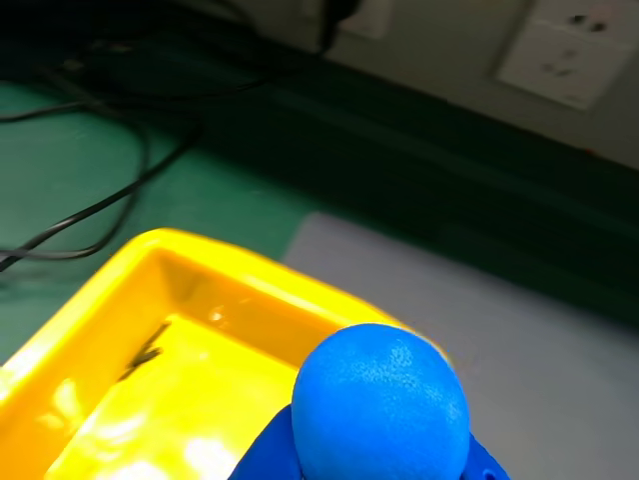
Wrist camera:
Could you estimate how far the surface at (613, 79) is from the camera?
The camera is 14.8 inches from the surface at (613, 79).

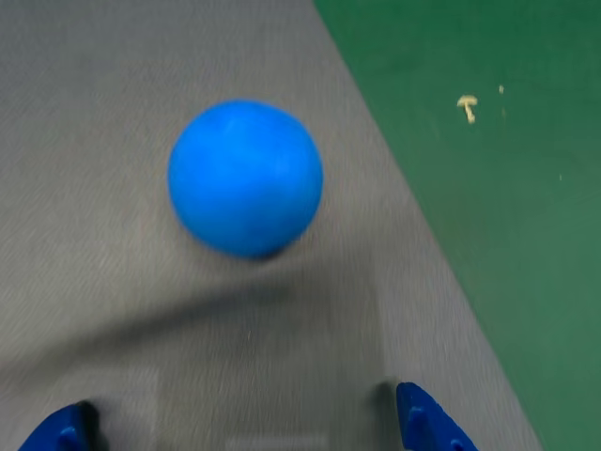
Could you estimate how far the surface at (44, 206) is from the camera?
The camera is 3.9 inches from the surface at (44, 206).

